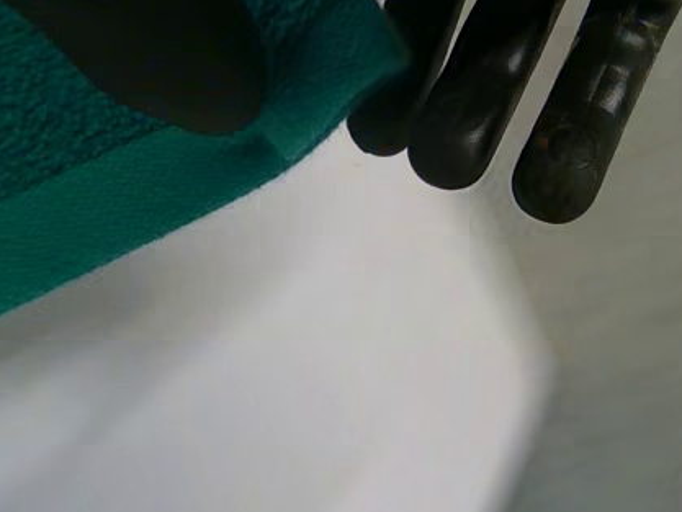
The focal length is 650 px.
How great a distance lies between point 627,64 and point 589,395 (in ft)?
2.08

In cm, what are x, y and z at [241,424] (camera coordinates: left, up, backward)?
(5.0, -8.5, -33.7)

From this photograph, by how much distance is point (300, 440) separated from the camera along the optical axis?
1.199 feet

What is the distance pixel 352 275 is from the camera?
0.44 m

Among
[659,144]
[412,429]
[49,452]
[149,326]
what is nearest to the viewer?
[49,452]

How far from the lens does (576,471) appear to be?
0.73 metres

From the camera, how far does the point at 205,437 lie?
31.8cm

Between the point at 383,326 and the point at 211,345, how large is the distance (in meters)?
0.15

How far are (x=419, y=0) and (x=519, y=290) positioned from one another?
0.57 metres

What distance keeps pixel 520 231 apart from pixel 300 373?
0.35m

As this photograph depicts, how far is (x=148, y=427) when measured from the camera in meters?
0.30

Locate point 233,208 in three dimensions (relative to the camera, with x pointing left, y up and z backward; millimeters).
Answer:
(62, 28, -373)

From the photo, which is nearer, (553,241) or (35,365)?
(35,365)

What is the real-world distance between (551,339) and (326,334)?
14.11 inches

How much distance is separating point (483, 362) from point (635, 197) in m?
0.21

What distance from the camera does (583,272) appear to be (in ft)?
2.07

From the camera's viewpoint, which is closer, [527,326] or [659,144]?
[659,144]

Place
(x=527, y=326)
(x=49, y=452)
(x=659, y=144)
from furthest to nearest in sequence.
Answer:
(x=527, y=326) > (x=659, y=144) > (x=49, y=452)

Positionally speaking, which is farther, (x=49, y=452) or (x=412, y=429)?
(x=412, y=429)

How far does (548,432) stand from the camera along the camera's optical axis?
2.382ft

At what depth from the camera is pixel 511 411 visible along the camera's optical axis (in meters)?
0.57

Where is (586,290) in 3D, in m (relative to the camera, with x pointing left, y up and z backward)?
(-0.244, -0.034, -0.637)

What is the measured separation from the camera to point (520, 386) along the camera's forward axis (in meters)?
0.60
